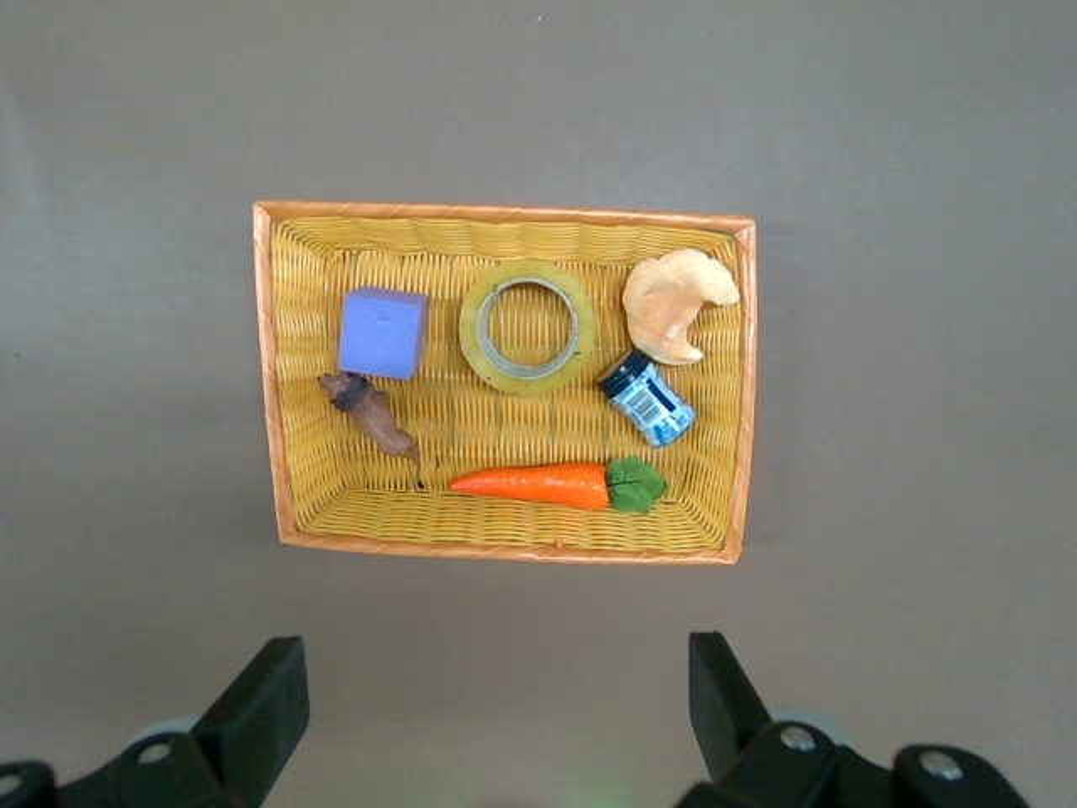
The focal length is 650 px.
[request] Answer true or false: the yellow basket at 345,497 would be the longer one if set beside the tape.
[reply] true
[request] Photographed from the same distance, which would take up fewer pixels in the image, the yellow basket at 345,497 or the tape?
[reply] the tape
